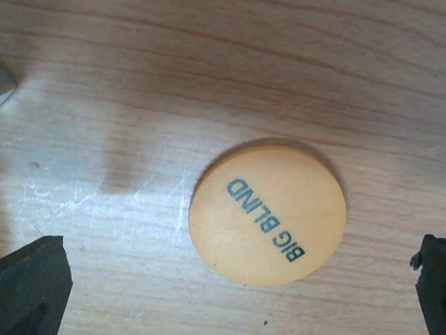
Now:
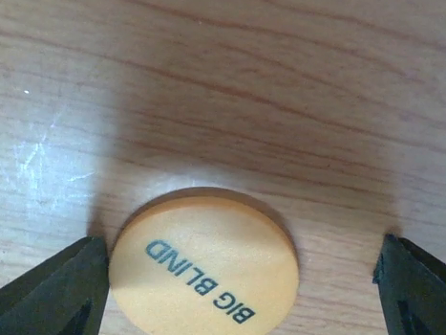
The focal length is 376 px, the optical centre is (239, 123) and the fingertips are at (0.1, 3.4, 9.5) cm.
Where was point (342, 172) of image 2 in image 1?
[388, 123]
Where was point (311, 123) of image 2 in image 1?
[363, 83]
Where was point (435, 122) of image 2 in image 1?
out of view
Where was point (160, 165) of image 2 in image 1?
[244, 122]
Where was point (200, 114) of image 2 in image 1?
[276, 79]
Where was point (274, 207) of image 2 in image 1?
[332, 155]
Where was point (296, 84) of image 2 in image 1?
[351, 52]
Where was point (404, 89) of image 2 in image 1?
[433, 52]
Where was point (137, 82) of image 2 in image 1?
[227, 54]
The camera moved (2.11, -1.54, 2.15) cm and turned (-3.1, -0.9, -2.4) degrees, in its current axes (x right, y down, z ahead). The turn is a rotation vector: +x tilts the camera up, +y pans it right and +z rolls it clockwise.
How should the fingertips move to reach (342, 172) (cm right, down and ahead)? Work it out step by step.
Same point in image 1: (388, 123)
Lens distortion: small
Corrected for the turn = (388, 123) rotated by (3.1, 0.9, 2.4) degrees = (395, 109)
Parallax in y = 109 − 172 = -63 px
Pixels from centre = 109 − 123 = -14 px
Depth = (focal length × move down − pixels from centre × move ahead) ÷ parallax = (376 × (-1.54) − (-14) × 2.15) ÷ (-63) = (-579.04 − (-30.1)) ÷ (-63) = -548.94 ÷ (-63) = 8.7 cm
Right of the camera = (x − centre x) × depth ÷ focal length = (342 − 239) × 8.7 ÷ 376 = 2.4 cm
Down from the camera = (y − centre y) × depth ÷ focal length = (172 − 123) × 8.7 ÷ 376 = 1.1 cm
From the fingertips = (right, down, depth) − fingertips = (2.4, 1.1, 8.7) − (0.1, 3.4, 9.5) = (2.3, -2.3, -0.8) cm
Between the fingers? no
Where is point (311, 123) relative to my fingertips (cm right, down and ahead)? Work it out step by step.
Same point in image 1: (363, 83)
Lens distortion: small
Corrected for the turn = (363, 83) rotated by (3.1, 0.9, 2.4) degrees = (372, 67)
Parallax in x = 372 − 311 = 61 px
Pixels from centre = 372 − 239 = 133 px
Depth = (focal length × move right − pixels from centre × move ahead) ÷ parallax = (376 × 2.11 − 133 × 2.15) ÷ 61 = (793.36 − 285.95) ÷ 61 = 507.41 ÷ 61 = 8.3 cm
Right of the camera = (x − centre x) × depth ÷ focal length = (311 − 239) × 8.3 ÷ 376 = 1.6 cm
Down from the camera = (y − centre y) × depth ÷ focal length = (123 − 123) × 8.3 ÷ 376 = 0.0 cm
From the fingertips = (right, down, depth) − fingertips = (1.6, 0.0, 8.3) − (0.1, 3.4, 9.5) = (1.5, -3.4, -1.2) cm
Between the fingers? no
